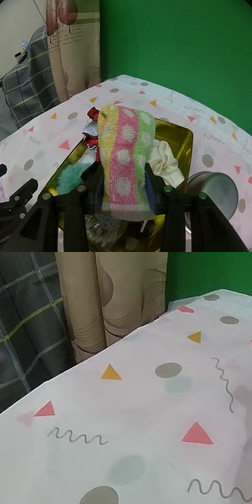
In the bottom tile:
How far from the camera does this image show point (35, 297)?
26.22 inches

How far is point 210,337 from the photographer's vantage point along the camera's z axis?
0.370 m

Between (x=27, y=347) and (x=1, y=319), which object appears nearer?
(x=1, y=319)

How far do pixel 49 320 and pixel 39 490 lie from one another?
0.574 m

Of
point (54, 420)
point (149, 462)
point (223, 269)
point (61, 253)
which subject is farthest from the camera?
point (223, 269)

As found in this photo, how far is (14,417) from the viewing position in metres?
0.297

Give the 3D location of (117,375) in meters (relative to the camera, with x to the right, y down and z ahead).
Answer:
(-0.011, -0.003, 0.324)

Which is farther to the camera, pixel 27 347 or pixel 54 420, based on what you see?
pixel 27 347

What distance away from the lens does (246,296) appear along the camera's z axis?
49.6 cm

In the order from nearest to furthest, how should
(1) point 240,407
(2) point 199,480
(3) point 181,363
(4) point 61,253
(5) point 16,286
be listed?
1. (2) point 199,480
2. (1) point 240,407
3. (3) point 181,363
4. (4) point 61,253
5. (5) point 16,286

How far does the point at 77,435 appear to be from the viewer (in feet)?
0.837

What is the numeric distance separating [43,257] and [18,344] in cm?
24.6

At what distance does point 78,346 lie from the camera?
53.0 centimetres

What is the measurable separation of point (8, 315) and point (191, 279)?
44.3 cm

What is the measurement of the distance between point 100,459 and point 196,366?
0.536 ft

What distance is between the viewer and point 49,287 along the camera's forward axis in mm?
683

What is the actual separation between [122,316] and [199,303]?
146 mm

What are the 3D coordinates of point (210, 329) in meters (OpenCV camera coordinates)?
(0.125, -0.078, 0.392)

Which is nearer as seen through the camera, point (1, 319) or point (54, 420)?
point (54, 420)

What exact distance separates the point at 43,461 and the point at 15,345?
0.454 metres

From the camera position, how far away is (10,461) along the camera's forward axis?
24.2 centimetres

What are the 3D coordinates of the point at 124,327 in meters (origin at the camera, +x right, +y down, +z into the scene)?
(-0.004, -0.096, 0.492)

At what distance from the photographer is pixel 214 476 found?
0.621 ft
